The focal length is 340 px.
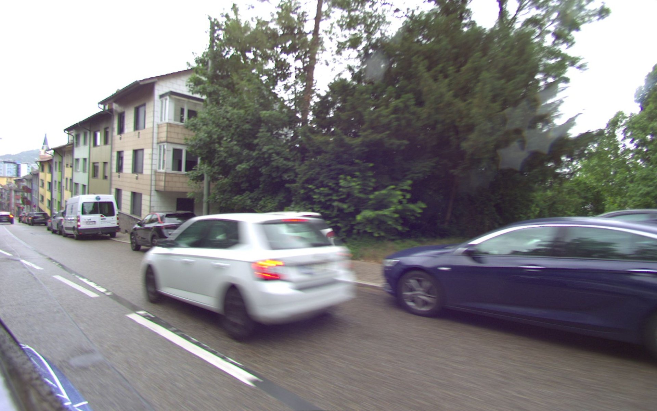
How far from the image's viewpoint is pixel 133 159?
22.8 m

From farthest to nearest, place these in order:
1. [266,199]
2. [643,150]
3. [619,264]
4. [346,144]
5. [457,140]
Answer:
[643,150]
[266,199]
[457,140]
[346,144]
[619,264]

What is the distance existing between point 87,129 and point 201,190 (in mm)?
21249

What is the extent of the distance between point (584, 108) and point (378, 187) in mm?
6586

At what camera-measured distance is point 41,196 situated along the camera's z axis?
6301 centimetres

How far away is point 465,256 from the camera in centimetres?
460

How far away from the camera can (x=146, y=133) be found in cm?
2058

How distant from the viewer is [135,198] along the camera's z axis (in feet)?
73.4

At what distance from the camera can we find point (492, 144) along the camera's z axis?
31.5 ft

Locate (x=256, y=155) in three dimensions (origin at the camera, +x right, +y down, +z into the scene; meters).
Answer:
(-2.57, -1.83, 13.16)

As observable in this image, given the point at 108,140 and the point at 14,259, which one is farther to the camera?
the point at 108,140

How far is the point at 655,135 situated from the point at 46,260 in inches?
1719

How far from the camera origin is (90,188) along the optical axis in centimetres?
3228

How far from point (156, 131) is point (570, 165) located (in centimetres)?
2012

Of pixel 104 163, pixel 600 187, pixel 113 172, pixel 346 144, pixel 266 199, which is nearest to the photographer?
pixel 346 144

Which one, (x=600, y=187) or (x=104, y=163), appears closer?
(x=104, y=163)

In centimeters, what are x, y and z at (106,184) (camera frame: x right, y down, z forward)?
(-1759, -157, 2768)

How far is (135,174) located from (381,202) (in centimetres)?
1900

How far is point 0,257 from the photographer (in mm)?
11770

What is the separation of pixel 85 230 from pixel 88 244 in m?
1.22

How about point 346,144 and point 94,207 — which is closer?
point 346,144

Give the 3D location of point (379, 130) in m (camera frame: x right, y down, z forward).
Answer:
(1.70, -2.18, 10.33)

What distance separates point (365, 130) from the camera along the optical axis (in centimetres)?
961
